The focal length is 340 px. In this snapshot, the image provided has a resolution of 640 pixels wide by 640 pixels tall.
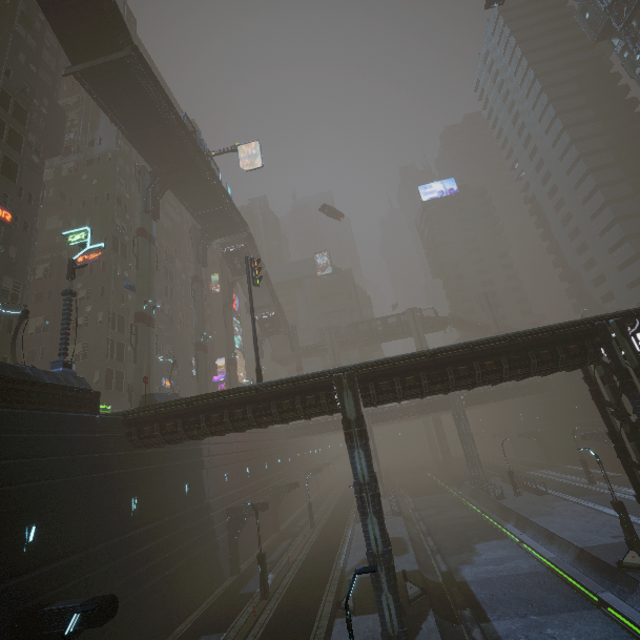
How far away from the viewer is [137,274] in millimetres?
31185

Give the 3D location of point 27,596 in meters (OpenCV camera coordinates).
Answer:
(-10.76, 10.17, 12.28)

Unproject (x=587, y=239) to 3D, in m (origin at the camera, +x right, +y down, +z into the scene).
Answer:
(43.00, -12.99, 54.35)

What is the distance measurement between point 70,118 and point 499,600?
64891 mm

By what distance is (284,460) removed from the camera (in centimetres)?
4924

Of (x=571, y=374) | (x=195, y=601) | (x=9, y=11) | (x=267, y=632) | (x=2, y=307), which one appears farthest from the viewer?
(x=571, y=374)

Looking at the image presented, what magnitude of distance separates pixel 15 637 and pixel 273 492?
98.4 ft

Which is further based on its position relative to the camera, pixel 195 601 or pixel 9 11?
pixel 9 11

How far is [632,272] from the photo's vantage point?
4747cm

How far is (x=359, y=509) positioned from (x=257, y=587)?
1380cm

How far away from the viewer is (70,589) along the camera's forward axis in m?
13.9

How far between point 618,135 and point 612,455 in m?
48.0

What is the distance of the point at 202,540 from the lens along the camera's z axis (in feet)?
78.8

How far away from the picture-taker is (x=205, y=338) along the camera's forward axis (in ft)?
136

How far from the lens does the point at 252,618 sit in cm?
1926

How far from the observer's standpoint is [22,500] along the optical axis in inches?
504

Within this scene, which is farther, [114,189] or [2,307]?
[114,189]

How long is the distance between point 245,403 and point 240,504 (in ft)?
51.3

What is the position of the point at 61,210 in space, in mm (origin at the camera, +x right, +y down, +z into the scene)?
(-31481, -13272, 40708)

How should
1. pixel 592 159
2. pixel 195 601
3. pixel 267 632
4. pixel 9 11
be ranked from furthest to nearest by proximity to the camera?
pixel 592 159 → pixel 9 11 → pixel 195 601 → pixel 267 632

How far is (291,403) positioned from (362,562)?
15.9m

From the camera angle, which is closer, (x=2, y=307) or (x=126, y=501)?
(x=126, y=501)

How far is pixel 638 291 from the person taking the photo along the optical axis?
4709 cm
